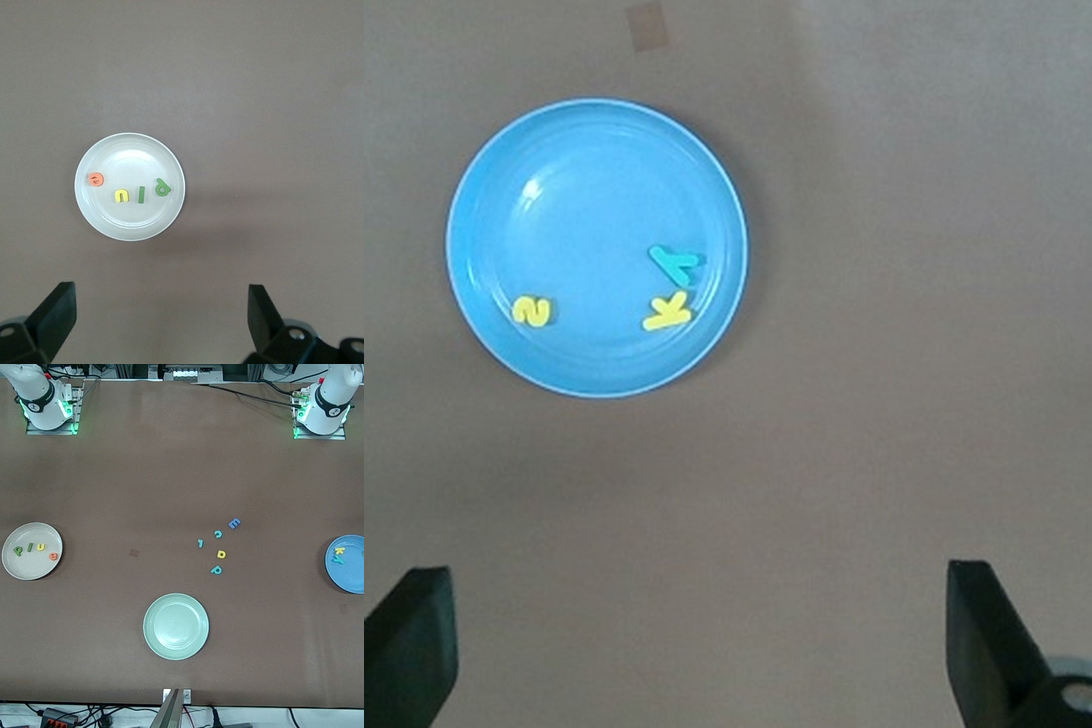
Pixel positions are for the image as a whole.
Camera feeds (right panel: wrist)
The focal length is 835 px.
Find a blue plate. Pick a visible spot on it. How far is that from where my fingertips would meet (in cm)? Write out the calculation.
Where the fingertips would meet: pixel (704, 579), depth ≈ 16.4 cm
Blue plate: pixel (597, 247), depth ≈ 56.8 cm
Ahead = object depth - fingertip depth = 56.8 - 16.4 = 40.4 cm
Right of the fingertips ≈ -9.9 cm
Down from the fingertips ≈ -7.4 cm
Straight-line distance = √(ahead² + right² + down²) = √(40.4² + (-9.9)² + (-7.4)²) = 42.2 cm
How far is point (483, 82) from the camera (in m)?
0.559
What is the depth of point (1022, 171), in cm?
56.7
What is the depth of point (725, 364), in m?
0.583
